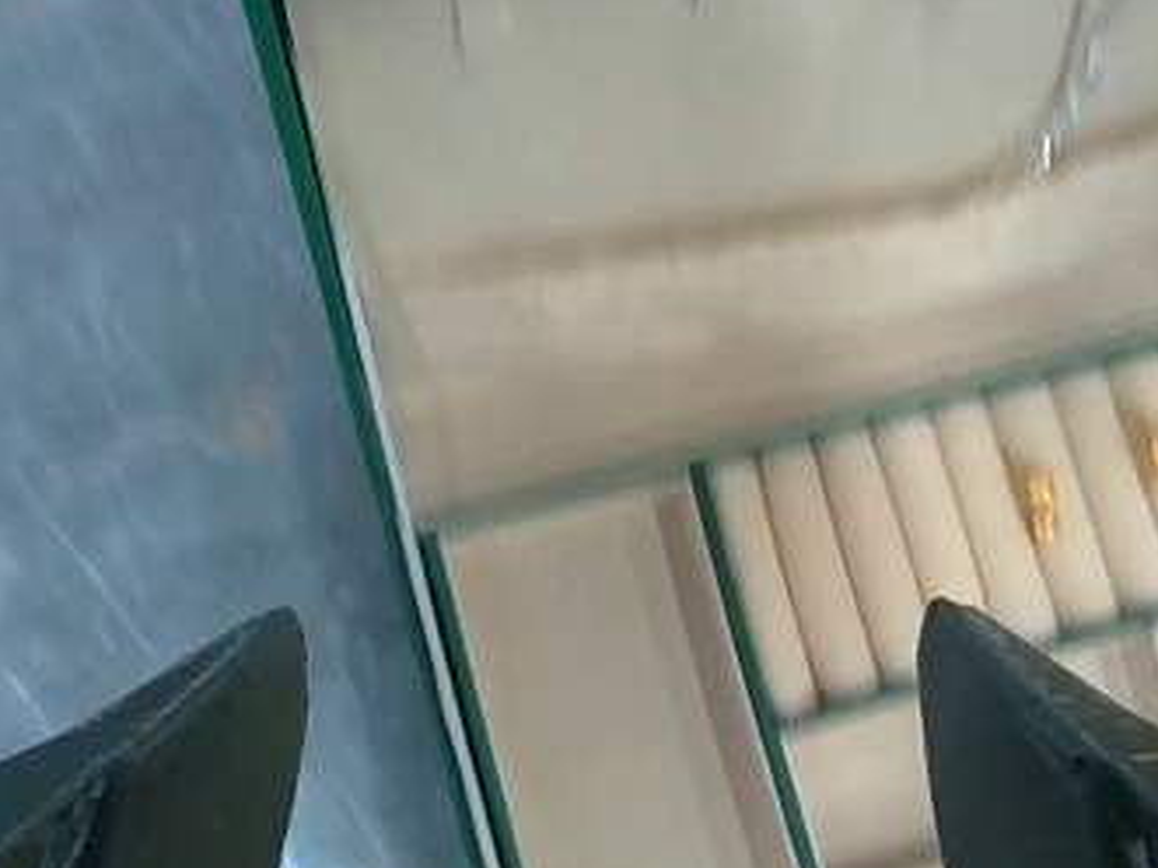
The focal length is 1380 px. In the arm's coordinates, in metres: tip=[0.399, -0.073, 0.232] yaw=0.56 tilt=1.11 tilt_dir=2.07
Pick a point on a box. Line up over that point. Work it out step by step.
Box: at (802, 99)
Spot straight below the gripper: (529, 717)
Gap right in the image ≈ 0.046 m
Gap up in the image ≈ 0.111 m
Image right, in the arm's axes = (cos(yaw), sin(yaw)) = (cos(0.56), sin(0.56)) = (0.847, 0.531)
Image up, in the arm's axes = (-sin(yaw), cos(yaw)) = (-0.531, 0.847)
Move = gap right × image right + gap up × image up = 0.046 × (0.847, 0.531) + 0.111 × (-0.531, 0.847) = (-0.020, 0.118) m
Target = tip + move = (0.399, -0.073) + (-0.020, 0.118) = (0.379, 0.045) m
Length of the move = √((-0.020)² + 0.118²) = 0.120 m
Lined up before moving (within 0.02 m)? 0.120 ≥ 0.02, so no
